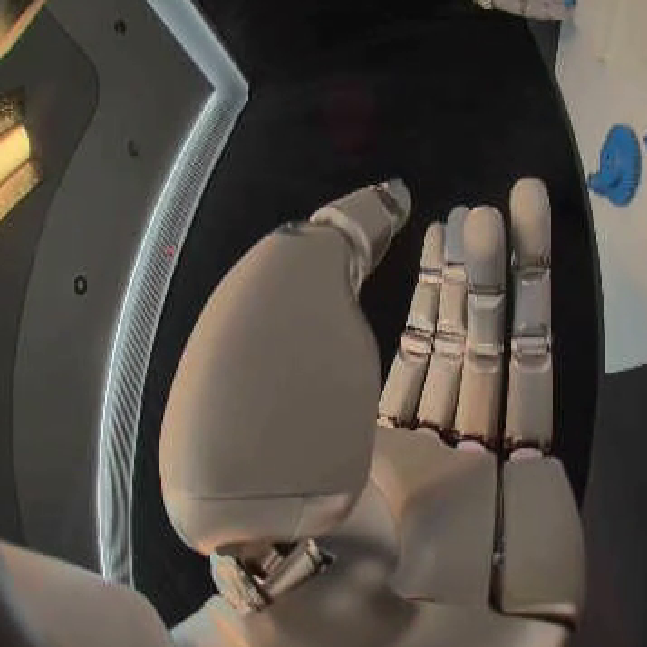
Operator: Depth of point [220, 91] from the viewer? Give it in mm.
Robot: 1362 mm
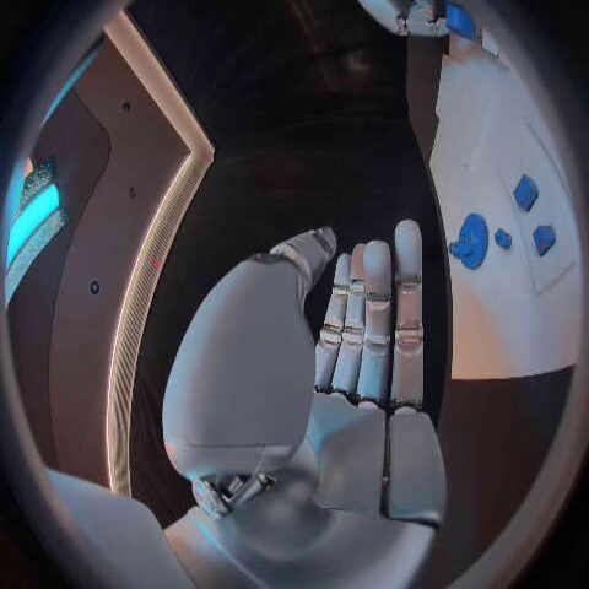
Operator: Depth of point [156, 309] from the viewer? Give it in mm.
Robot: 1029 mm
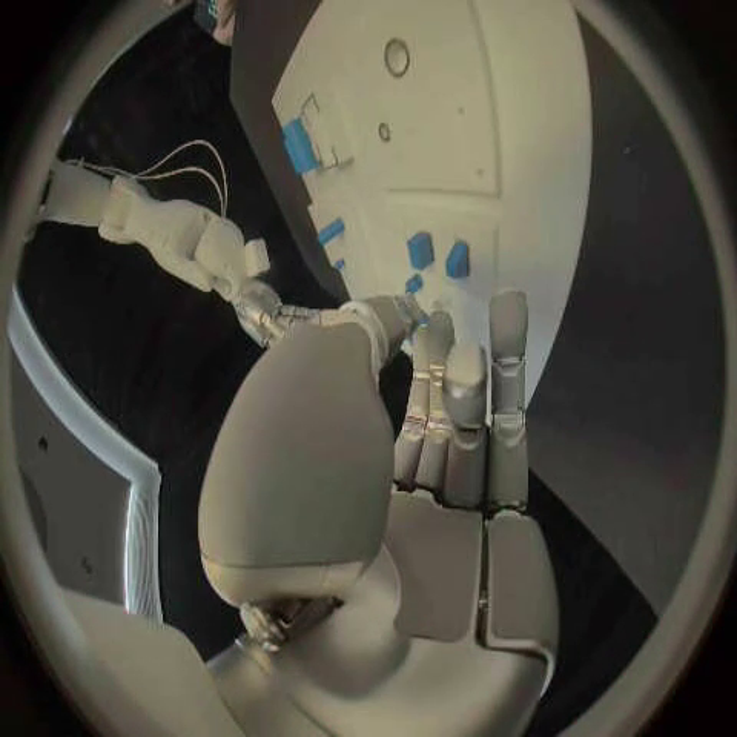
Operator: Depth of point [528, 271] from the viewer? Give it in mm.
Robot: 106 mm
